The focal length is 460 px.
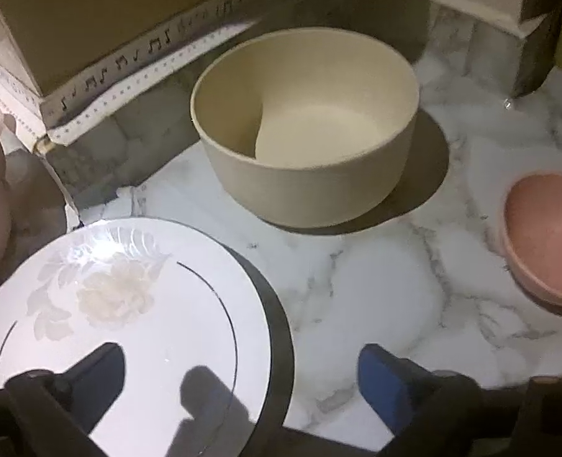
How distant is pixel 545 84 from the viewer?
11.74 inches

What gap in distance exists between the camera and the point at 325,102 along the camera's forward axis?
0.917 ft

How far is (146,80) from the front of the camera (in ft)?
0.803

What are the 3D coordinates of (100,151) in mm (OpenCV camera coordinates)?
(-101, -44, 243)

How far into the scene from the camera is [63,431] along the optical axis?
0.214ft

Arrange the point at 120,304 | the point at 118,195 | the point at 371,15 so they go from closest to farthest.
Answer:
the point at 120,304 < the point at 118,195 < the point at 371,15

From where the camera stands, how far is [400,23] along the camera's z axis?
0.311 meters

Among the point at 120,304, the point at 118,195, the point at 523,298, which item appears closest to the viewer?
the point at 523,298

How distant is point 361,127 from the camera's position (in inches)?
10.83

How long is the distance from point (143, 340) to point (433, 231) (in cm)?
15.6

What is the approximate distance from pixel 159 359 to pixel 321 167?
11.3 centimetres

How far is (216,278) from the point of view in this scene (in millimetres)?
219

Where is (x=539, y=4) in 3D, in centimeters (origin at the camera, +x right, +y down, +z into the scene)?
(17.7, -15.0, 25.0)

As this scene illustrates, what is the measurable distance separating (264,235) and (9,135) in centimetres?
24.5

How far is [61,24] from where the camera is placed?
20.1 centimetres

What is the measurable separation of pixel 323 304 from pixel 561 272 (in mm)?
115

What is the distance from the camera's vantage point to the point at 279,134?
0.285 metres

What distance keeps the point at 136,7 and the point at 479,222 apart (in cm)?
21.9

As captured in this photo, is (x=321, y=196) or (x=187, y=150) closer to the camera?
(x=321, y=196)

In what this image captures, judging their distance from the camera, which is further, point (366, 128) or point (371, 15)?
point (371, 15)

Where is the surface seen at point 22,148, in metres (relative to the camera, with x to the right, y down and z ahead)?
(-0.200, -0.064, 0.316)

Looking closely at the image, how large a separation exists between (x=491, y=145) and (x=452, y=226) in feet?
0.239

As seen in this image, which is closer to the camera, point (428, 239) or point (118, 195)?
point (428, 239)
